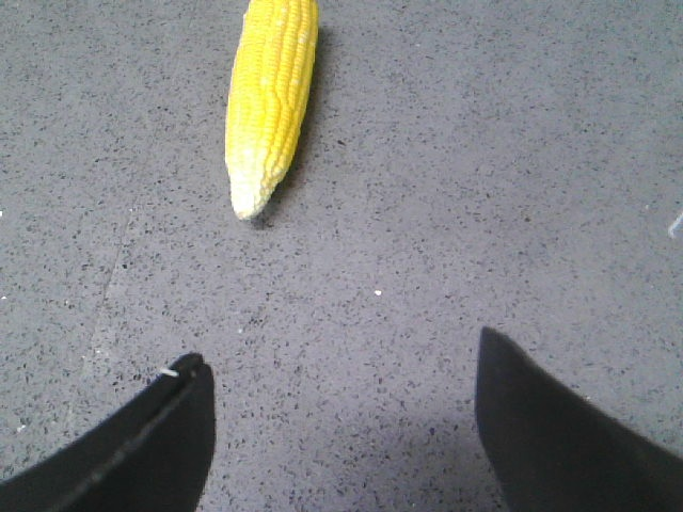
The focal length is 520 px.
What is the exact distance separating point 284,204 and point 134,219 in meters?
0.089

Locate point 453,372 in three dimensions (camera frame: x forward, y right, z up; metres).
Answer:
(0.265, 0.058, -0.065)

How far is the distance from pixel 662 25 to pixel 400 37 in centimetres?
20.6

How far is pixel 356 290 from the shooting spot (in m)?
0.290

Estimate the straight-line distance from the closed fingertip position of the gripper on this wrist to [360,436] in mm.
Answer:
146

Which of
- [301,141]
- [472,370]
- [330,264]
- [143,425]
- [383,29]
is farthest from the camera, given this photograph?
[383,29]

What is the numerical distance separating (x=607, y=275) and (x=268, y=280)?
7.44 inches

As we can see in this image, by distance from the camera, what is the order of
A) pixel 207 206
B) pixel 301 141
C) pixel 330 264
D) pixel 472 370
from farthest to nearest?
pixel 301 141
pixel 207 206
pixel 330 264
pixel 472 370

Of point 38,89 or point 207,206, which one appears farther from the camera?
point 38,89

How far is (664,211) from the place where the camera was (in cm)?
31.8

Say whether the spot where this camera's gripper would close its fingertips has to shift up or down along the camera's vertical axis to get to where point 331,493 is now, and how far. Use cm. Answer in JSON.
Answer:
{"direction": "down", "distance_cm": 8.0}

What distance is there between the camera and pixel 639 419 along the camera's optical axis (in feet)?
0.832

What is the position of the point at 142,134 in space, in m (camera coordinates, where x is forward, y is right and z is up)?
(0.350, -0.130, 0.072)

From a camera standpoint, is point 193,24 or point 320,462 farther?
point 193,24

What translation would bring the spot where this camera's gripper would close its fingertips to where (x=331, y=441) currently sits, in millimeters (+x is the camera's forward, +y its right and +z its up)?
(132, -6, -61)

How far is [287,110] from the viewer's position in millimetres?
314

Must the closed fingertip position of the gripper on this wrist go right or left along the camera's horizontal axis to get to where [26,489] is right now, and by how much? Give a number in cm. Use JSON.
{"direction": "left", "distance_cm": 4.3}

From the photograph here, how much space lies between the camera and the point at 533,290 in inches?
11.41

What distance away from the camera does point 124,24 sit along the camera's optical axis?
0.411 meters

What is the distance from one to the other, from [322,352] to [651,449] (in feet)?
0.674

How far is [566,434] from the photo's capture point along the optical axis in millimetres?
78

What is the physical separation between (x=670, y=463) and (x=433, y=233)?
24.3cm

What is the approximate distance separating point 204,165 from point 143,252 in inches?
2.73

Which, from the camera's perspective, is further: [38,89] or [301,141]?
[38,89]

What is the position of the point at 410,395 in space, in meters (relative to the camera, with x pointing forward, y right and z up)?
(0.260, 0.036, -0.075)

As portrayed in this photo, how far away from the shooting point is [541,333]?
0.907 feet

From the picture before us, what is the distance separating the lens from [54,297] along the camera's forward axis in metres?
0.287
